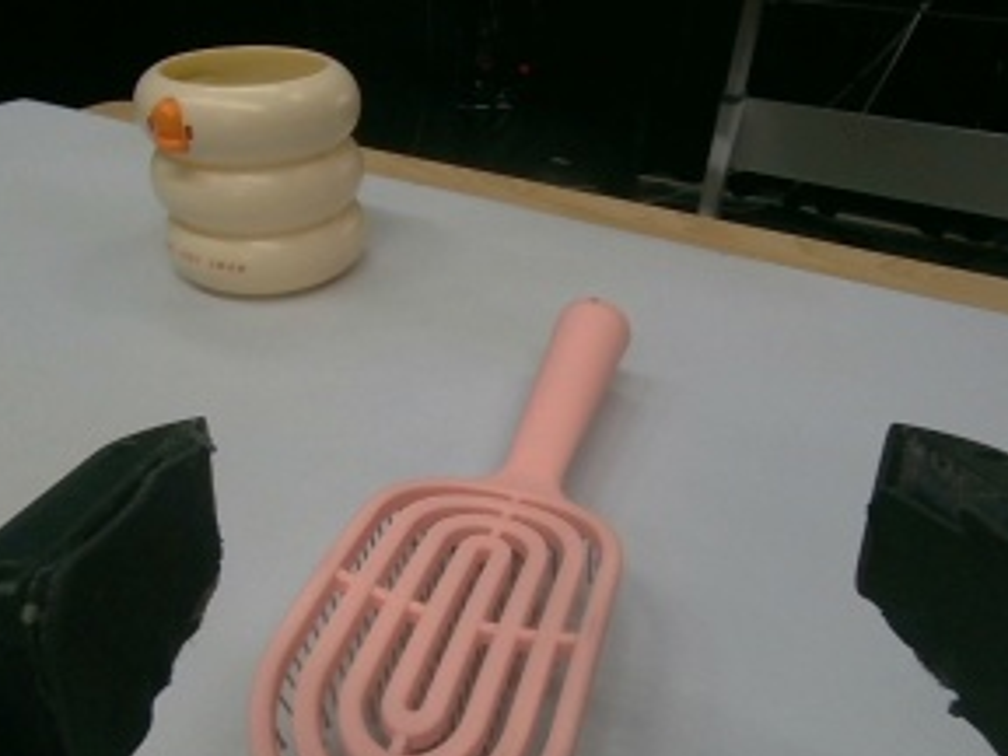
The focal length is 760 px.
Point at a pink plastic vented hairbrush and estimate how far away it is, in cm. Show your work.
Location: (428, 666)
Edges: (336, 540), (607, 611)
Apparent size = √((607 − 336)² + (611 − 540)²) = 280 px
True size ≈ 6.9 cm
Depth = focal length × true size / apparent size = 760 × 6.9 / 280 = 18.7 cm
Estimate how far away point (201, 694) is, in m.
0.204
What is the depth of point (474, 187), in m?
0.555
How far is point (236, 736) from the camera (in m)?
0.195
